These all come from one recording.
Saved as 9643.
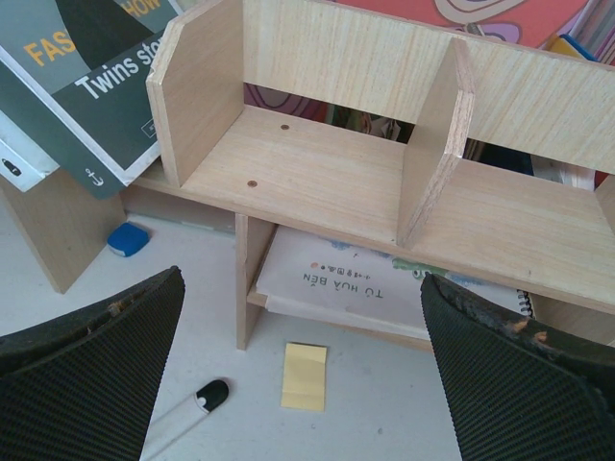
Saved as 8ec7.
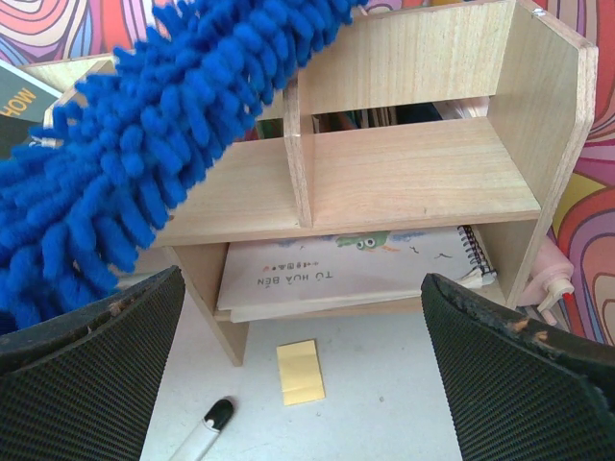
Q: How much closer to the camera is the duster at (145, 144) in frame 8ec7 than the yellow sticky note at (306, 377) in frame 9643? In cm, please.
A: 30.1 centimetres.
